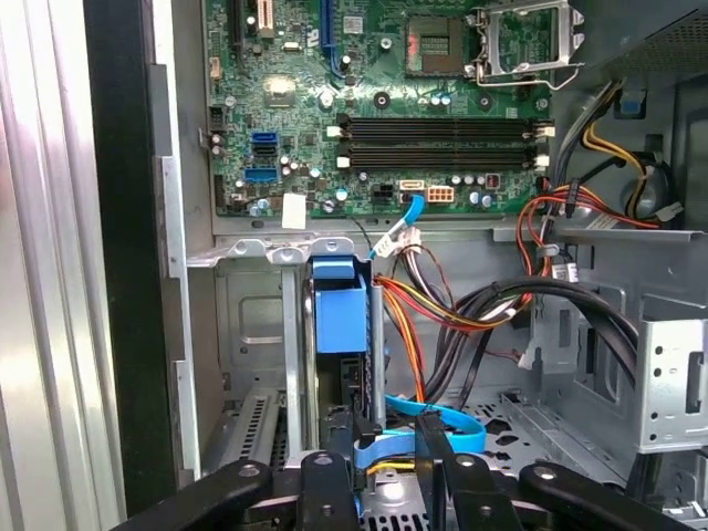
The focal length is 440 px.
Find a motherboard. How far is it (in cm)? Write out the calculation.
Location: (345, 105)
Edge pixels: (209, 108), (548, 108)
Apparent span = 548 - 209 = 339 px
Physical span ≈ 24.7 cm
Distance from the camera = focal length × physical span / apparent span = 440 × 24.7 / 339 = 32.1 cm
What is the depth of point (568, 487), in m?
0.099
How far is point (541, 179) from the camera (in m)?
0.327
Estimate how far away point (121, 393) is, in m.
0.162
